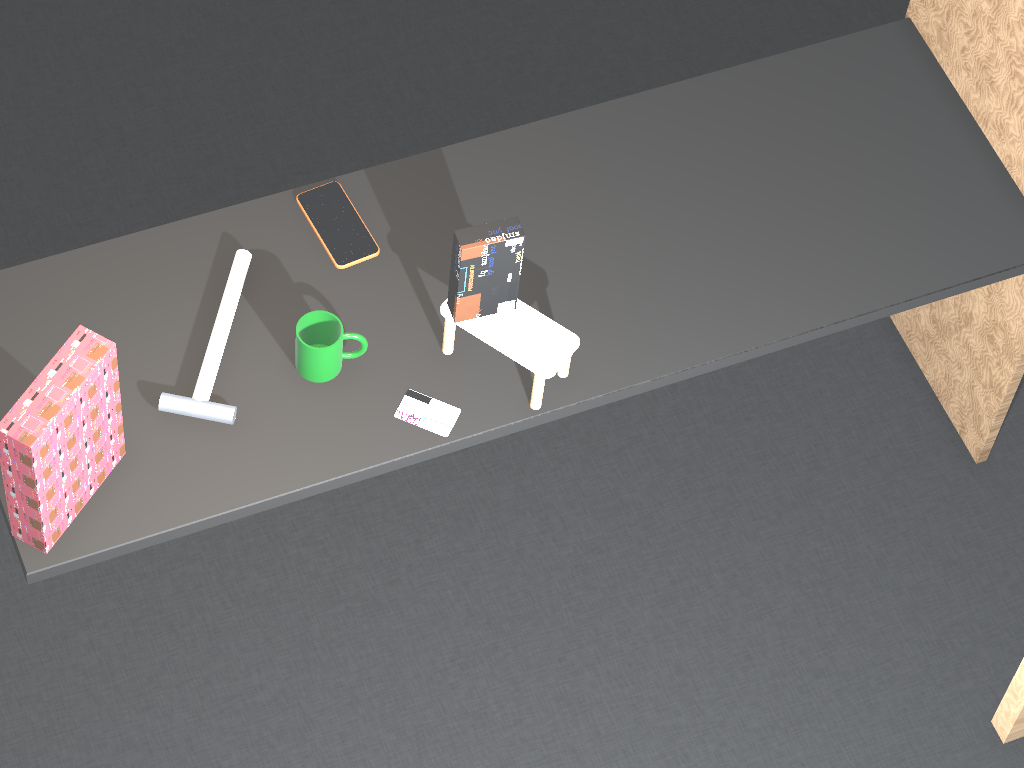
Question: Estimate the distance from the camera to the point at (x=444, y=429). (Unit: cm) Use a full sentence.
Answer: The point at (x=444, y=429) has a depth from the camera of 385 centimeters.

Question: What's the distance between the card at (x=427, y=413) and the hammer at (x=213, y=355) (cm)? Use a full sentence.
Answer: The actual distance between the card at (x=427, y=413) and the hammer at (x=213, y=355) is close to 33 centimeters.

Question: depth from camera for the card at (x=427, y=413)
(Unit: cm) Use a full sentence.
Answer: The camera is separated from the card at (x=427, y=413) by 386 centimeters.

Question: How far does the camera sit from the point at (x=0, y=518) (cm)? Use a full sentence.
Answer: The point at (x=0, y=518) sits 441 centimeters from the camera.

Question: Guess how far the box at (x=485, y=269) is from the lens. (Unit: cm) Use a full sentence.
Answer: The image puts the box at (x=485, y=269) at a depth of 374 centimeters.

